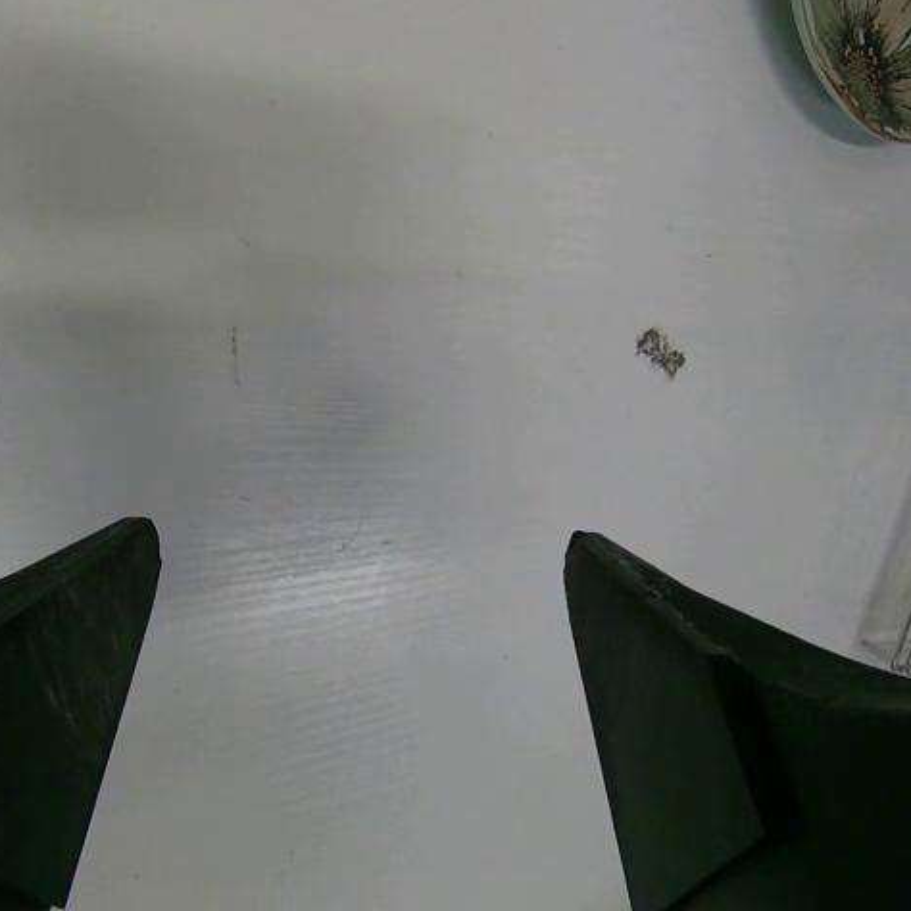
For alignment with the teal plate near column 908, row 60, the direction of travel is right.
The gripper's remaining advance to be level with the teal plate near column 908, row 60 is 24.0 cm.
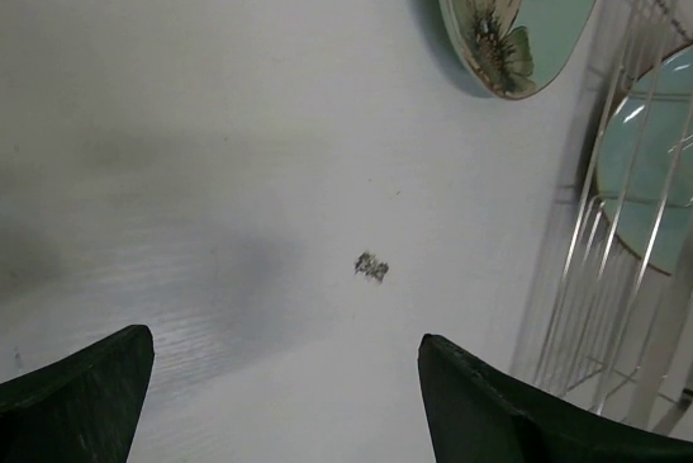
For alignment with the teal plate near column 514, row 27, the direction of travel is right.
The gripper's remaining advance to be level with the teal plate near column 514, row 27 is 21.8 cm.
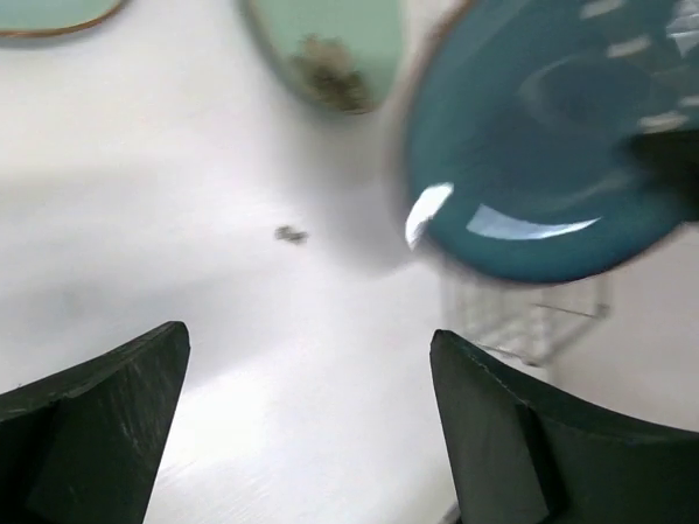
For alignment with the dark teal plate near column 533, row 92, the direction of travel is right.
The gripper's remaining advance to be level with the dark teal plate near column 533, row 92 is 16.9 cm.
